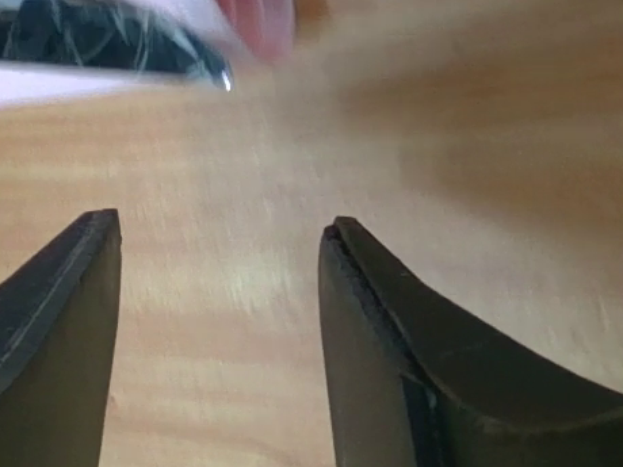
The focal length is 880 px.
> what is distance of pixel 553,420 to the camera
[cm]
7.0 cm
> Of pixel 424,6 and pixel 184,88, which is a longer way from the camera?
Pixel 184,88
> I want to know how far pixel 454,417 is from the camera. [cm]
6.6 cm
